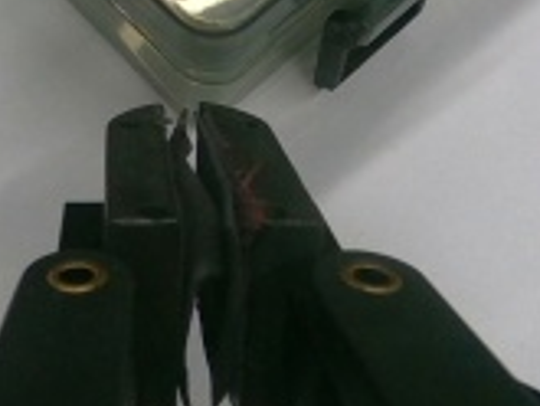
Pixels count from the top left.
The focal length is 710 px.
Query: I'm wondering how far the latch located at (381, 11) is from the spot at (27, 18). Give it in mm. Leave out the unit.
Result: 73
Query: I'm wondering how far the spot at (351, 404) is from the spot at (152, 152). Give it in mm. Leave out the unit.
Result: 40
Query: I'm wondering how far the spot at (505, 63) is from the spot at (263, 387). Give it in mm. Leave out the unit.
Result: 104
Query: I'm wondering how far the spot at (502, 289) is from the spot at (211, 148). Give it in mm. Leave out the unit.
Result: 77
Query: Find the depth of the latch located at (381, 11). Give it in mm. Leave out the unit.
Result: 127
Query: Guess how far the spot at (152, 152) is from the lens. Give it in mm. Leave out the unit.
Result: 91
